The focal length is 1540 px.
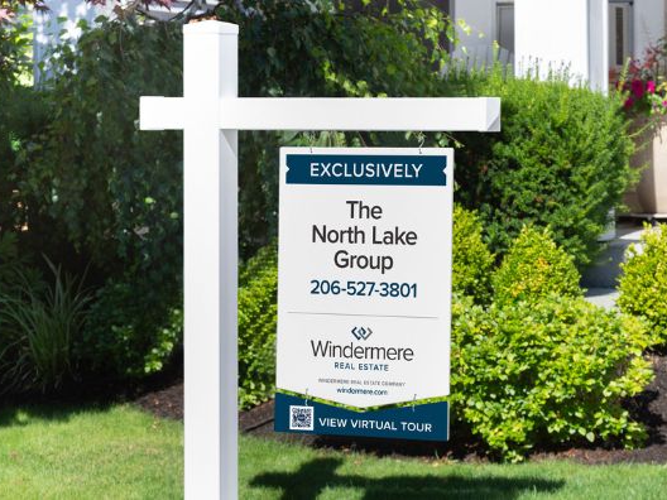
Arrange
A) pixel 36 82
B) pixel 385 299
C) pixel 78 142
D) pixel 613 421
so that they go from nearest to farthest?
pixel 385 299 → pixel 613 421 → pixel 78 142 → pixel 36 82

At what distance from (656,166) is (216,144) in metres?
6.03

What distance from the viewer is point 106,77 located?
7.00 metres

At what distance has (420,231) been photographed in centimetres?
407

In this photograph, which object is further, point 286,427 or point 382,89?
point 382,89

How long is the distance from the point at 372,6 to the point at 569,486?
11.9ft

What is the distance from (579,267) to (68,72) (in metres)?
2.92

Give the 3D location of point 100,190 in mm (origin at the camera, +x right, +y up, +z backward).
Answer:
(-1097, 282, -7264)

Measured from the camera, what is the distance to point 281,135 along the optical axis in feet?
23.1

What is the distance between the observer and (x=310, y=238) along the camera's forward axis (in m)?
4.15

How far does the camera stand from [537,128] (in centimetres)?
786

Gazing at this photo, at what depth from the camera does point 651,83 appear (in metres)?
9.47

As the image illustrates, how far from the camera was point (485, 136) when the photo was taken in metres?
8.03

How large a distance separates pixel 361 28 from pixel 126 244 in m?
1.56

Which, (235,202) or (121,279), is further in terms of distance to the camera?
(121,279)

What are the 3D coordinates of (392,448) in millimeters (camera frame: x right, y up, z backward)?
(225, -762, -5919)

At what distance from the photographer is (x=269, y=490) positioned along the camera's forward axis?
530 centimetres

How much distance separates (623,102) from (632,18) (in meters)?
1.61

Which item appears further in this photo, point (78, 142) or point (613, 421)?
point (78, 142)

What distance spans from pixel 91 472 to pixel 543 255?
8.39ft

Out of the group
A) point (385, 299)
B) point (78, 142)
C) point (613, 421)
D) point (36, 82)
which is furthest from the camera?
point (36, 82)

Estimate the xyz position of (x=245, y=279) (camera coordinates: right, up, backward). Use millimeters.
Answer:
(-380, -128, -6682)

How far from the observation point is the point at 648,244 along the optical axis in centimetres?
700
